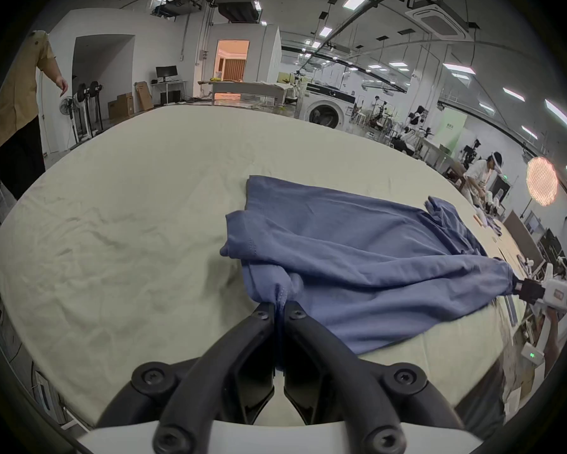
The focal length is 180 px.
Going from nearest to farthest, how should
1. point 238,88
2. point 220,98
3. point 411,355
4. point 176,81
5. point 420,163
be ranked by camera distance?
point 411,355
point 420,163
point 238,88
point 176,81
point 220,98

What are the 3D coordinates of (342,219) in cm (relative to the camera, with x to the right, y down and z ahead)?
(9.0, -1.1, 26.6)

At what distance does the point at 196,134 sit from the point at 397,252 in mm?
553

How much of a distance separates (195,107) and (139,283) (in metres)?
0.992

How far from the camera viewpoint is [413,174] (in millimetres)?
619

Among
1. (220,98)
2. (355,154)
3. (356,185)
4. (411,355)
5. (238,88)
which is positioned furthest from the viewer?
(220,98)

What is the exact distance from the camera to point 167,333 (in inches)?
4.57

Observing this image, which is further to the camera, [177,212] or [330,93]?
[330,93]

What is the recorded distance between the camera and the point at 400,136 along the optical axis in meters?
3.889

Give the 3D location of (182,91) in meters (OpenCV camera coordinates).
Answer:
(-3.293, -4.452, 4.122)

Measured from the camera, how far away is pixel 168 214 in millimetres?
207

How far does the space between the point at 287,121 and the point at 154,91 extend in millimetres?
5832

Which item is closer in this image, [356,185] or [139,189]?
[139,189]

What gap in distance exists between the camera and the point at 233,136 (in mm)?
455

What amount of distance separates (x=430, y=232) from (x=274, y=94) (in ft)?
6.304

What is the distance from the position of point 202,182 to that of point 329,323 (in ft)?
0.880

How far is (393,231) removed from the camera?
0.273 meters

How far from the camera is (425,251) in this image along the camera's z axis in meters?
0.211

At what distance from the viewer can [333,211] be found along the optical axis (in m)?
0.275

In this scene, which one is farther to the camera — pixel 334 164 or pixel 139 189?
pixel 334 164

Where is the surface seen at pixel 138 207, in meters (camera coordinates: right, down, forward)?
(-0.208, -0.027, 0.201)

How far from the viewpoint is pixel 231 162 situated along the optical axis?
335 millimetres

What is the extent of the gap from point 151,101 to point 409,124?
23.714 feet
